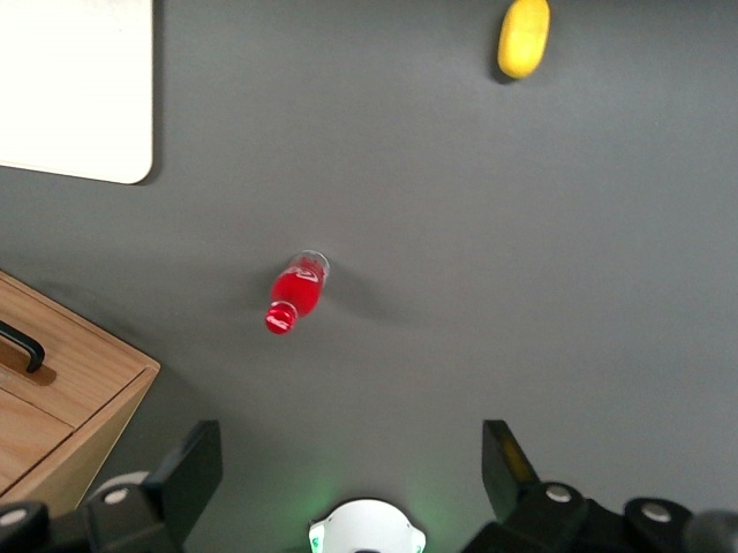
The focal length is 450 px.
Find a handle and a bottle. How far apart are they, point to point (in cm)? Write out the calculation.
Handle: at (14, 334), depth ~ 49.7 cm
Bottle: at (298, 287), depth ~ 47.7 cm
Gap in the image plane ~ 32.9 cm
Depth gap = 49.7 - 47.7 = 2.0 cm
Distance = sqrt(gap in the image plane**2 + depth gap**2) = sqrt(32.9**2 + 2.0**2) = 33.0 cm
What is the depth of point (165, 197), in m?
0.582
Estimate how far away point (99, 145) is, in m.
0.560
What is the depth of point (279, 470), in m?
0.708
